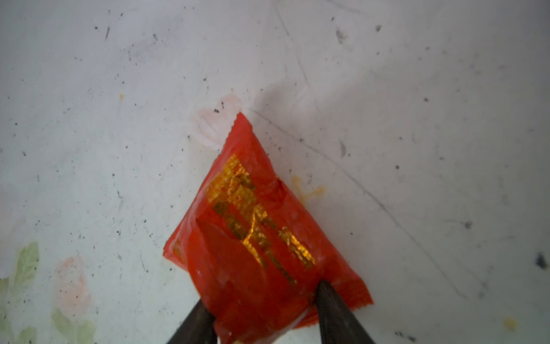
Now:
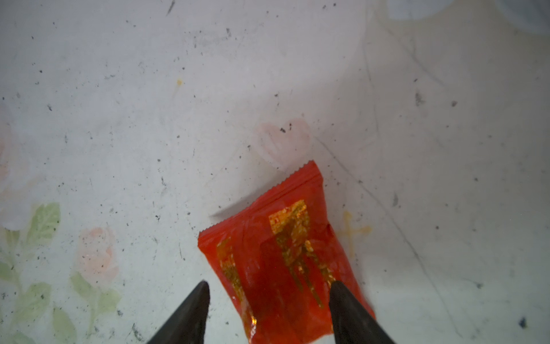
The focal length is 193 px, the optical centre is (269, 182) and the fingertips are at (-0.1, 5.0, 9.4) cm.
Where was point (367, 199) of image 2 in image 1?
[313, 157]
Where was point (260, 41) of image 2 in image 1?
[183, 35]
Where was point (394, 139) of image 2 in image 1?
[326, 84]
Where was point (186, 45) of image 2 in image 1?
[122, 61]
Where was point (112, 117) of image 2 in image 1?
[71, 146]
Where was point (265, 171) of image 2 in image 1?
[208, 157]
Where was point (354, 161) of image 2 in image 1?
[290, 120]
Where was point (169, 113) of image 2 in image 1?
[117, 127]
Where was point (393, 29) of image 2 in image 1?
out of view
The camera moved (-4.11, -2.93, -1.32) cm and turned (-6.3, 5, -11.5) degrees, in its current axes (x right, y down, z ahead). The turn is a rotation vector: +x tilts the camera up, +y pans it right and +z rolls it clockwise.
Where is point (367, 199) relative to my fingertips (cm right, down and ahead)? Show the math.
Same point in image 1: (313, 157)
Lens distortion: small
Corrected for the turn = (313, 157) rotated by (6.3, -5, 11.5) degrees = (303, 143)
Disparity in x = 303 - 367 = -64 px
Pixels from centre = 303 - 269 = 34 px
Depth = (focal length * move right - pixels from centre * move ahead) / disparity = (193 * (-4.11) - 34 * (-1.32)) / (-64) = (-793.23 - (-44.88)) / (-64) = -748.35 / (-64) = 11.7 cm
Right of the camera = (x - centre x) * depth / focal length = (367 - 269) * 11.7 / 193 = 5.9 cm
Down from the camera = (y - centre y) * depth / focal length = (199 - 182) * 11.7 / 193 = 1.0 cm
Offset = (right, down, depth) - fingertips = (5.9, 1.0, 11.7) - (-0.1, 5.0, 9.4) = (6.0, -4.0, 2.3) cm
Would the fingertips close on that exact spot? no
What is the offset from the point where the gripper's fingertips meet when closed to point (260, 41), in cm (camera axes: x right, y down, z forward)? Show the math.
Same point in image 1: (183, 35)
Lens distortion: small
Corrected for the turn = (183, 35) rotated by (6.3, -5, 11.5) degrees = (190, -28)
Disparity in x = 190 - 260 = -70 px
Pixels from centre = 190 - 269 = -79 px
Depth = (focal length * move right - pixels from centre * move ahead) / disparity = (193 * (-4.11) - (-79) * (-1.32)) / (-70) = (-793.23 - 104.28) / (-70) = -897.51 / (-70) = 12.8 cm
Right of the camera ~ -0.6 cm
Down from the camera ~ -8.7 cm
Offset = (right, down, depth) - fingertips = (-0.6, -8.7, 12.8) - (-0.1, 5.0, 9.4) = (-0.5, -13.7, 3.4) cm
Would the fingertips close on that exact spot? no
